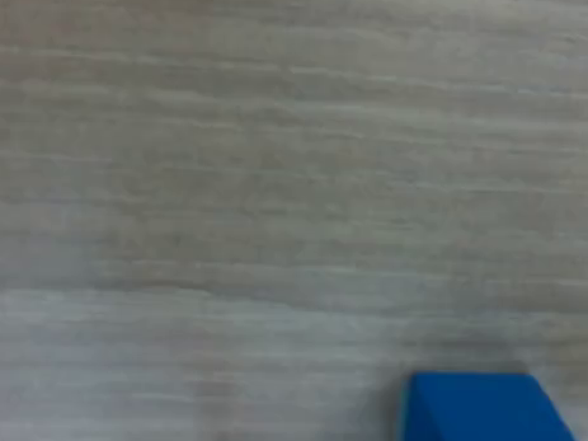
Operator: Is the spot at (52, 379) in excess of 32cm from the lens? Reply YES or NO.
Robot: NO
